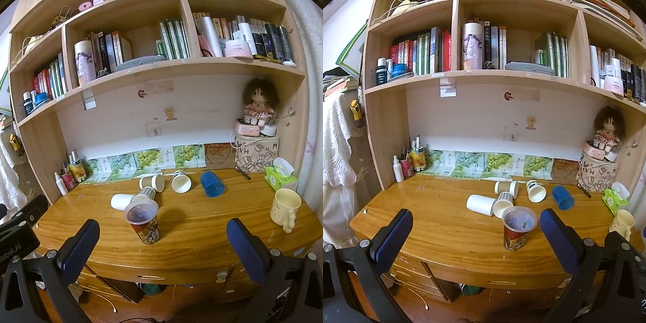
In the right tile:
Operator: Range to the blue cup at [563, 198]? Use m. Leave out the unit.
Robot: 0.506
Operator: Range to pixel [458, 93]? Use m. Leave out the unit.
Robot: 0.667
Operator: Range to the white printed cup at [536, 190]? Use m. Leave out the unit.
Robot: 0.562
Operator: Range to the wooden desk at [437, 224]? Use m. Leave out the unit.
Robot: 0.450
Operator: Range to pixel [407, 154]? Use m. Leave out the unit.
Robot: 0.674
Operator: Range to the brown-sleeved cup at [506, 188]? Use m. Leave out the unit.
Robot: 0.571
